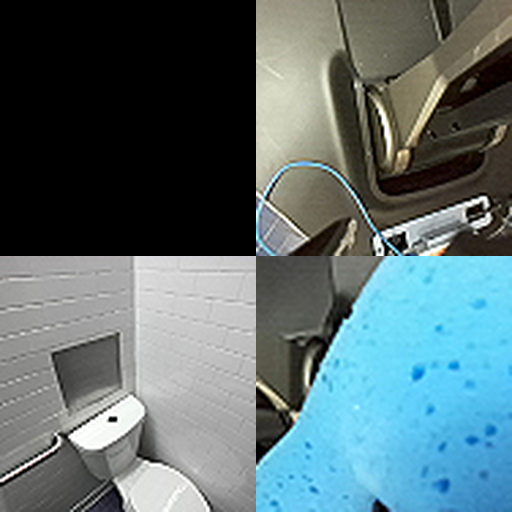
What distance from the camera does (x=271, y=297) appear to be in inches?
17.49

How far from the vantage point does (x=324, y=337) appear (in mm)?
348

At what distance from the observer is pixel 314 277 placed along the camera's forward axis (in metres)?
0.425

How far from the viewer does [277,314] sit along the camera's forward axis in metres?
0.440

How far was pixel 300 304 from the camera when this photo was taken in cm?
43.0

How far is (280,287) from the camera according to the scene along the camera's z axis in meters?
0.440

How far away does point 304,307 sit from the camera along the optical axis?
0.428 meters

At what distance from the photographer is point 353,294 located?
0.376 meters

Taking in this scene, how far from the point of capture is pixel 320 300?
0.421m

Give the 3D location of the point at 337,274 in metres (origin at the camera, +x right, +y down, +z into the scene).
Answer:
(-0.062, -0.147, 0.382)
